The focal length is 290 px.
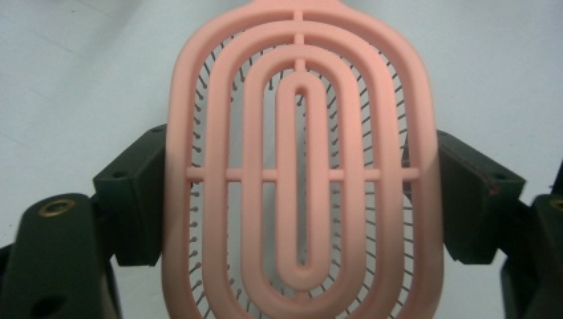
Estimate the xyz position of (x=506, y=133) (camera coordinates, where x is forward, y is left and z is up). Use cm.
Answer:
(16.6, -13.1, 1.5)

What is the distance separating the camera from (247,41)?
8.0cm

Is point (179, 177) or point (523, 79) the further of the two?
point (523, 79)

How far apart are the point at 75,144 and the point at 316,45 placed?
0.151 meters

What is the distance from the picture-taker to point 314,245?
0.073m

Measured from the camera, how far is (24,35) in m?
0.172

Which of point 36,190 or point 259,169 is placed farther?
point 36,190

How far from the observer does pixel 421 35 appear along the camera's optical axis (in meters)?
0.175

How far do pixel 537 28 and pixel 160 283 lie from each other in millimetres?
267

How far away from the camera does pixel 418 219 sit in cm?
7.3

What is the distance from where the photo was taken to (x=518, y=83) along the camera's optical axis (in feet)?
0.562

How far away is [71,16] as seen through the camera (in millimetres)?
174

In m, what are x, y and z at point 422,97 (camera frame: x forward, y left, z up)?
(0.076, -0.037, 0.016)

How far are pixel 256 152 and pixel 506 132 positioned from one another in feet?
0.543

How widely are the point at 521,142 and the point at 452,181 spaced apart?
13.4 centimetres

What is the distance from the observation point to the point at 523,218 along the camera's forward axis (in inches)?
2.50

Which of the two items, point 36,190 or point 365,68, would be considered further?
point 36,190

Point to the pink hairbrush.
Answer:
(299, 165)
